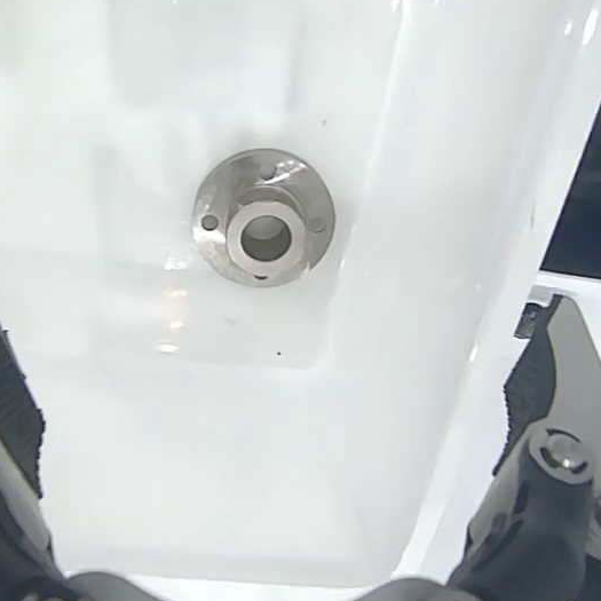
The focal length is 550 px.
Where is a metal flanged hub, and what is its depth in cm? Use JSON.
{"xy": [263, 220], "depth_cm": 20.3}
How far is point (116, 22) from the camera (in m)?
0.191
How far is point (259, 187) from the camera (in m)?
0.208
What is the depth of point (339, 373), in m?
0.254
